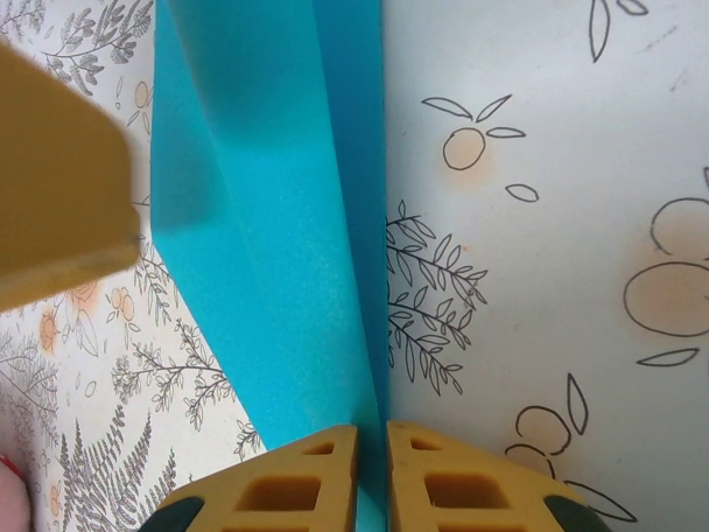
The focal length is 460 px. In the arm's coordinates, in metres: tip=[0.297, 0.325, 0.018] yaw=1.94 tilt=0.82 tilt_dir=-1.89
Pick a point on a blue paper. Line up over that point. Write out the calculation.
Blue paper: at (247, 212)
Going straight down, the gripper lands at: (373, 446)
Offset right in the image ~ -0.041 m
Offset up in the image ~ 0.052 m
Image right, in the arm's axes = (cos(yaw), sin(yaw)) = (cos(1.94), sin(1.94)) = (-0.361, 0.933)
Image up, in the arm's axes = (-sin(yaw), cos(yaw)) = (-0.933, -0.361)
Move = offset right * image right + offset up * image up = -0.041 * (-0.361, 0.933) + 0.052 * (-0.933, -0.361) = (-0.034, -0.057) m
Target = tip + move = (0.297, 0.325) + (-0.034, -0.057) = (0.263, 0.268) m
Length of the move = sqrt((-0.034)**2 + (-0.057)**2) = 0.066 m
Lined up already (within 0.02 m)? 0.066 >= 0.02, so no
